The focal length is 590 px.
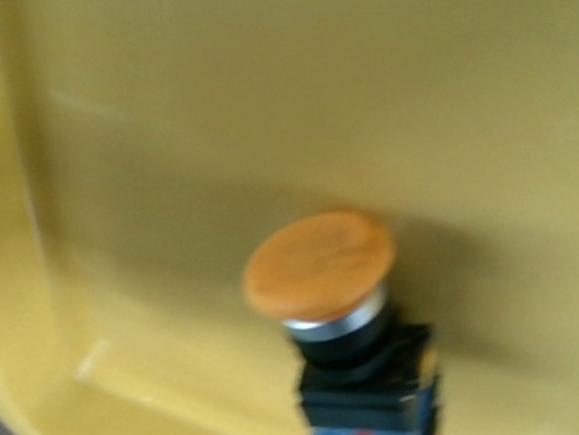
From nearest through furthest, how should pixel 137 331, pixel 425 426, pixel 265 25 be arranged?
pixel 265 25 < pixel 425 426 < pixel 137 331

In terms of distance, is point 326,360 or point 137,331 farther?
point 137,331

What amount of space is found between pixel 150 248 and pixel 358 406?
8.6cm

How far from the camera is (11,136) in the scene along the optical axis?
18.4 cm

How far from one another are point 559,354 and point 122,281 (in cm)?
14.5

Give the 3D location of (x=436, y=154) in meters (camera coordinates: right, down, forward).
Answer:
(0.036, -0.015, 0.147)

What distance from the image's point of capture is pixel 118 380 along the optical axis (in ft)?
0.820

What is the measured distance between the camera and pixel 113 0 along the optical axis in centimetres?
15.3

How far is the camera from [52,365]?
0.244 m

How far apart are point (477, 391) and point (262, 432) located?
0.304ft

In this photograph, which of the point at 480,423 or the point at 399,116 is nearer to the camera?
the point at 399,116

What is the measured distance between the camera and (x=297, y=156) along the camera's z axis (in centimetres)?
16.0

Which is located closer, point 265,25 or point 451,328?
point 265,25

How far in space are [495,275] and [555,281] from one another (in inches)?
0.58

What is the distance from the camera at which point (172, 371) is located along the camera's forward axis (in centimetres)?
23.3

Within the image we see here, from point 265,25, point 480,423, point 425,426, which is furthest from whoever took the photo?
point 480,423

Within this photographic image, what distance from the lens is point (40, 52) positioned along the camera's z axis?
0.168 m

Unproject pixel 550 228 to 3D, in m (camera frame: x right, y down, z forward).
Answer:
(0.064, 0.003, 0.148)

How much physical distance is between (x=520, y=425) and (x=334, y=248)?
0.094m

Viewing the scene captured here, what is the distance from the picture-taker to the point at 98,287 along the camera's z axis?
0.217 meters

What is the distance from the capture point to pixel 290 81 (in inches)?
5.89

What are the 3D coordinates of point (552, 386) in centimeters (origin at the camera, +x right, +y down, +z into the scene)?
(7.8, 5.1, 17.5)

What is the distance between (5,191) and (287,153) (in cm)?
9.8
